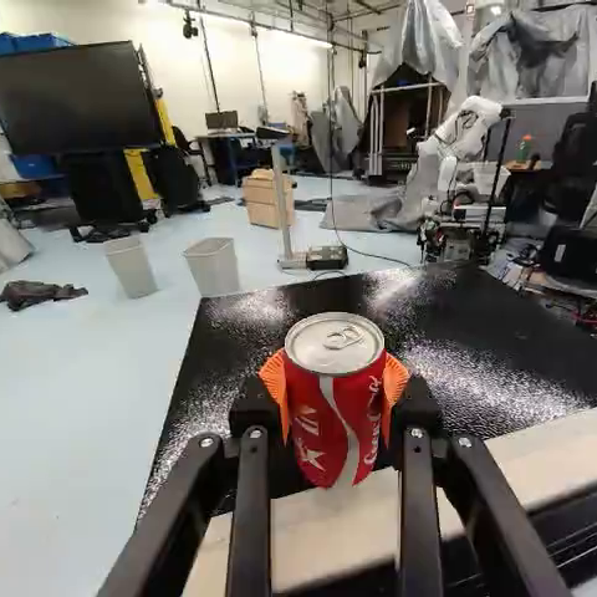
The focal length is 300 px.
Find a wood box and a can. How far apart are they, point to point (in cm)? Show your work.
Wood box: at (268, 200), depth ≈ 347.5 cm
Can: at (336, 398), depth ≈ 15.4 cm
Gap across the image ≈ 156.6 cm
Depth gap = 347.5 - 15.4 = 332.1 cm
Total distance = sqrt(gap across the image^2 + depth gap^2) = sqrt(156.6^2 + 332.1^2) = 367.2 cm
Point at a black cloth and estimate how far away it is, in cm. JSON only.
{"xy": [35, 295], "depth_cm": 219.5}
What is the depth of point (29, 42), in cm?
274.3
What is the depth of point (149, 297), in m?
2.231
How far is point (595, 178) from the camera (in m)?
1.878
